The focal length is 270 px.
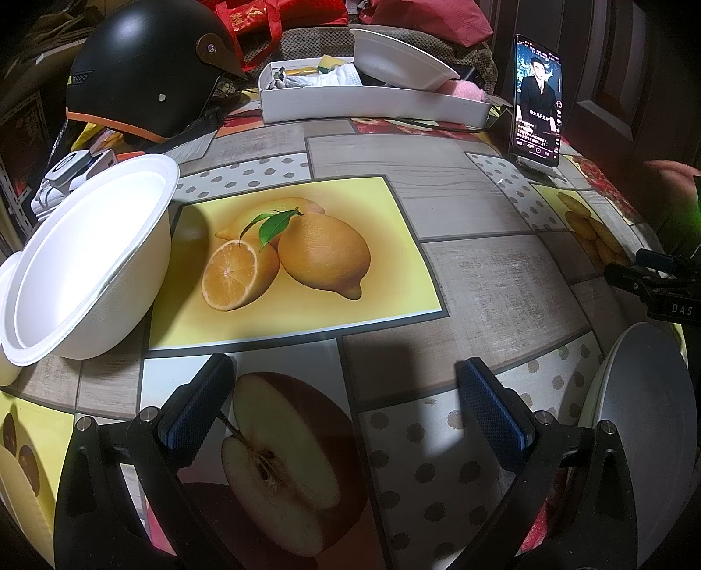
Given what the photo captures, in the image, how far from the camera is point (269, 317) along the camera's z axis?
125 mm

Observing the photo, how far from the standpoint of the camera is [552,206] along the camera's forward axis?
19.8cm

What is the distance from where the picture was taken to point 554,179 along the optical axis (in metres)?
0.236

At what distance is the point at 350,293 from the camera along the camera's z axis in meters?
0.134

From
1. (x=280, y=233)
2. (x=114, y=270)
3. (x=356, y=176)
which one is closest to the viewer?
(x=114, y=270)

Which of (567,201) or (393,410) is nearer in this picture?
(393,410)

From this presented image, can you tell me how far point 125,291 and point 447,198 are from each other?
0.681ft

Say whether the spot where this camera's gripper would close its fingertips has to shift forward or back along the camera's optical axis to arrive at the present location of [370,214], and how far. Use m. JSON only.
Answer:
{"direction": "forward", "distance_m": 0.039}

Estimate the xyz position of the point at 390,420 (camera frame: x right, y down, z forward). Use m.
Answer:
(0.017, 0.054, 0.100)

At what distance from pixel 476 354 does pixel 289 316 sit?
3.60 inches

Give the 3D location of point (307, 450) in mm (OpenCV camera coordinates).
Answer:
(-16, 64, 92)

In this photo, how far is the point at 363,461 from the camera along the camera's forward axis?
0.296 feet

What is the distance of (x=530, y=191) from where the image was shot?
0.208 m

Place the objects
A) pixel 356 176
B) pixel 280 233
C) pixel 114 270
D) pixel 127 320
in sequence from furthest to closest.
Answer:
pixel 356 176
pixel 280 233
pixel 127 320
pixel 114 270

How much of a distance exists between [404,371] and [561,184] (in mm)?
308

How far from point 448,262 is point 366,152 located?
135 mm

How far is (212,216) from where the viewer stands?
0.168m

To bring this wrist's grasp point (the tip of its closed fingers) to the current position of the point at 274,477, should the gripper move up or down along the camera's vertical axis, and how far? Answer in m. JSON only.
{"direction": "down", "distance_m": 0.040}

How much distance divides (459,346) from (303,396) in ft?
0.247

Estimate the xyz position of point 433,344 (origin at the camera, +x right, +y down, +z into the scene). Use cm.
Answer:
(4.0, 2.7, 12.0)

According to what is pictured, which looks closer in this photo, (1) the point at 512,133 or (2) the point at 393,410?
(2) the point at 393,410

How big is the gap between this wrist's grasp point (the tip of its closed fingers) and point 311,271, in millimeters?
48

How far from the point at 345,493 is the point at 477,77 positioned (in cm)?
45.7

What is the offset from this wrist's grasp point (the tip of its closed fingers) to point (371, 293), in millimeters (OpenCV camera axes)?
(12, -31, 4)

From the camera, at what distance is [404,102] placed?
0.259 meters

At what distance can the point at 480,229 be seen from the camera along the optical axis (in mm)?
167

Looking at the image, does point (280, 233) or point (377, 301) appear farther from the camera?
point (280, 233)
